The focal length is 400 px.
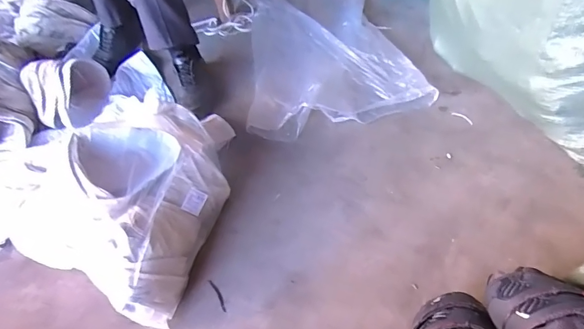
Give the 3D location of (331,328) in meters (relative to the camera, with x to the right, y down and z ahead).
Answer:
(0.082, 0.329, 0.769)

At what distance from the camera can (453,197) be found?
89.6cm

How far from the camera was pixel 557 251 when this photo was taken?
78.2 cm

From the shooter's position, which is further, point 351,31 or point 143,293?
point 351,31

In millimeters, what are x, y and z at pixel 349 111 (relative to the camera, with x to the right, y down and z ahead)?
(171, -148, 1137)

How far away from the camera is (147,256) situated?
2.580 feet

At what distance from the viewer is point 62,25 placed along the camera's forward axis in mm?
1574

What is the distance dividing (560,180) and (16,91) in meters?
1.517

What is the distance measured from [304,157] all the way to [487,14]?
560 millimetres

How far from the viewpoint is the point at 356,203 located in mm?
932

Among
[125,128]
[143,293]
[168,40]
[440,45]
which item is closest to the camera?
[143,293]

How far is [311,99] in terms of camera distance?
3.768 ft

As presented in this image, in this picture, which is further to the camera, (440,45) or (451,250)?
(440,45)

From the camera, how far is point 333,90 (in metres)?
1.186

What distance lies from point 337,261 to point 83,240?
0.505m

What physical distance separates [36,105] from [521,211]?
1.352 m

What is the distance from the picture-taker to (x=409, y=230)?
86.2 centimetres

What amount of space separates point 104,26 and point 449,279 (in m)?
1.288

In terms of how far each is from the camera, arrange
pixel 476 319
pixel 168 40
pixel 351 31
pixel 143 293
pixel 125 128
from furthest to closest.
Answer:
pixel 351 31 > pixel 168 40 > pixel 125 128 > pixel 143 293 > pixel 476 319

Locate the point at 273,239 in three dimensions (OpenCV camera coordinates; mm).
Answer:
(-35, 173, 914)

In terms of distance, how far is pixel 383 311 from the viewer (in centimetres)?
76.4

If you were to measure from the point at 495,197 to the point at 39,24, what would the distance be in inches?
60.80

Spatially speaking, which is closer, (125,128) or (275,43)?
(125,128)
